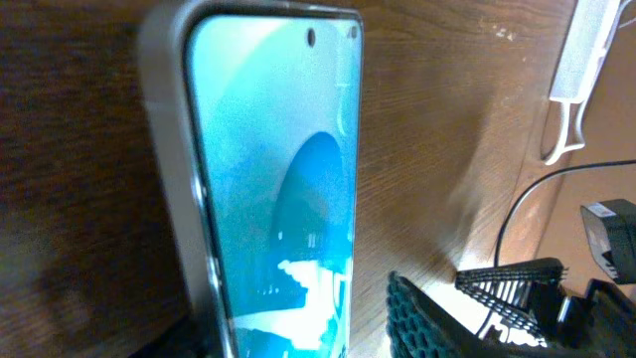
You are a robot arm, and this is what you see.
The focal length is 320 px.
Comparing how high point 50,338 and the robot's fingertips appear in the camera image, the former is lower.
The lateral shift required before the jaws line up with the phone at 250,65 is 0.5in left.
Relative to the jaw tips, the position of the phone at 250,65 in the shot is higher.
